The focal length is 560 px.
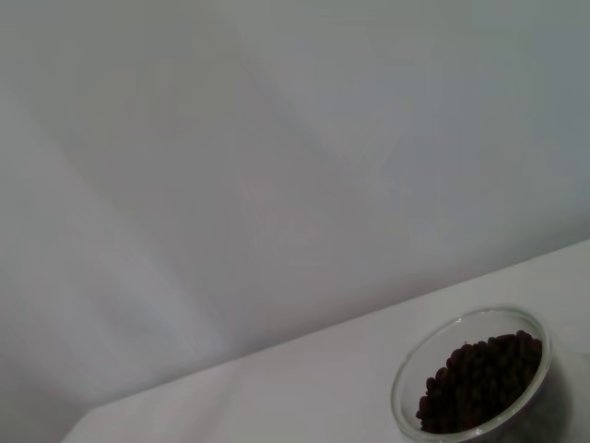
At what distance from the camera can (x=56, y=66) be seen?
1.691 ft

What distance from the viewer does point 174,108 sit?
49.6cm

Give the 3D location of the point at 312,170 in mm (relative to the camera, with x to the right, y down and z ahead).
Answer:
(10, -46, 487)

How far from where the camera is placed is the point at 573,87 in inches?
15.07

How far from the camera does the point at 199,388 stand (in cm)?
69.5

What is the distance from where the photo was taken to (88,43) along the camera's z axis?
19.23 inches

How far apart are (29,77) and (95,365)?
1.519 feet

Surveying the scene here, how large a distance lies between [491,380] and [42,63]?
46.7cm

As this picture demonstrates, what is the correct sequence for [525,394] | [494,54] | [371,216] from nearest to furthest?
[525,394], [494,54], [371,216]

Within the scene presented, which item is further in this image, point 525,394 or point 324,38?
point 324,38

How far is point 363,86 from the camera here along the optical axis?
1.397 ft

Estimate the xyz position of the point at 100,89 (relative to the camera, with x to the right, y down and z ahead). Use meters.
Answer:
(-0.184, -0.121, 0.513)

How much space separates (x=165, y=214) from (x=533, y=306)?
36.3cm

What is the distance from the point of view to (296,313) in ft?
1.993

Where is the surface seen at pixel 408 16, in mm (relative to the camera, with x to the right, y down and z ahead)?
(74, -141, 385)

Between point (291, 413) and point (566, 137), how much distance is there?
323 mm

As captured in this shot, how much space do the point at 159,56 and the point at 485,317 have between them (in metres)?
0.332

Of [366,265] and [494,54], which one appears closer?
[494,54]

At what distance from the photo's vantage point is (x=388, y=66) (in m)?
0.411

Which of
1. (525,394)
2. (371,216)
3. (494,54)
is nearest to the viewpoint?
(525,394)

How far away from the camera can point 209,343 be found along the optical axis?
0.698 m

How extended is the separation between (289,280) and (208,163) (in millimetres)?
148
